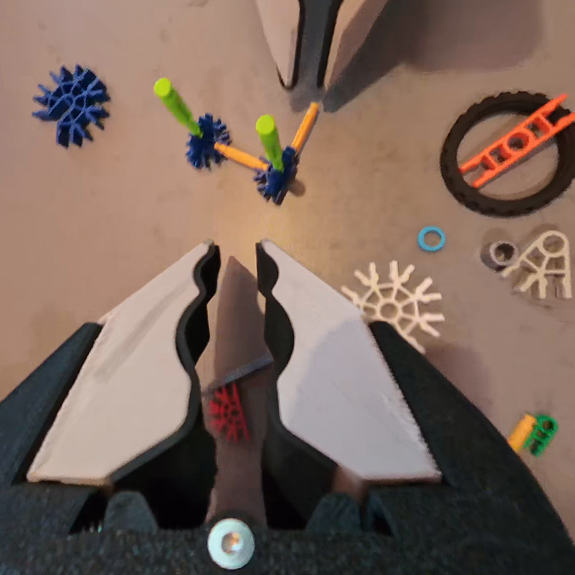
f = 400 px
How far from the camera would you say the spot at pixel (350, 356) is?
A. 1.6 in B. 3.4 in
B
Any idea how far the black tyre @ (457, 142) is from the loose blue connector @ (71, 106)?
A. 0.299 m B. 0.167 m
B
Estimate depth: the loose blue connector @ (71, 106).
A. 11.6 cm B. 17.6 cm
B
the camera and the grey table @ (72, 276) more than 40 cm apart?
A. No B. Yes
A
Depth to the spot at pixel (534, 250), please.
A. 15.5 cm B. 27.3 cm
A
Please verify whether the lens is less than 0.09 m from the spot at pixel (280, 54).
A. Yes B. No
B
